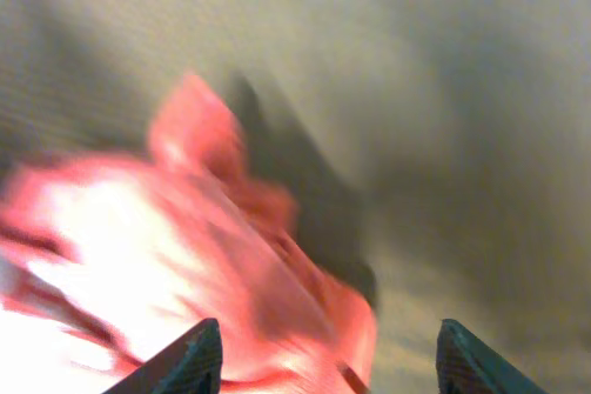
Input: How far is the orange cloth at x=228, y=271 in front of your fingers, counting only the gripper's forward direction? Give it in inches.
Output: 2.6 in
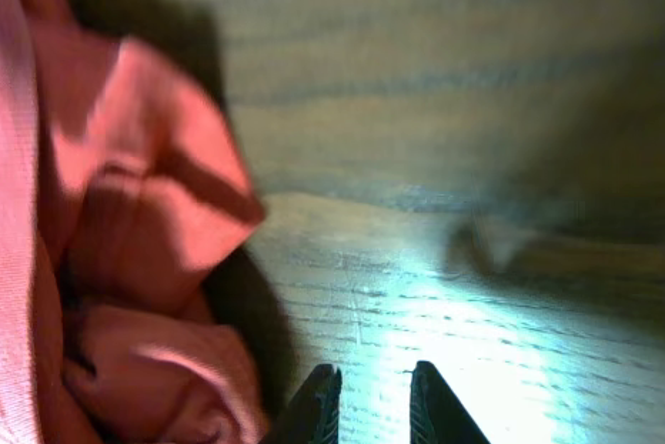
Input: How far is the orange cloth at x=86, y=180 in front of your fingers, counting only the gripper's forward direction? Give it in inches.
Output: 2.2 in
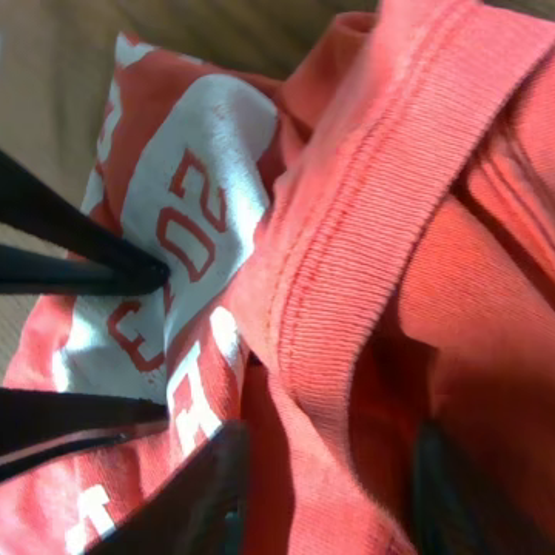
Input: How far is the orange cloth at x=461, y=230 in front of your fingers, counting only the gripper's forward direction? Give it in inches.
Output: 0.4 in
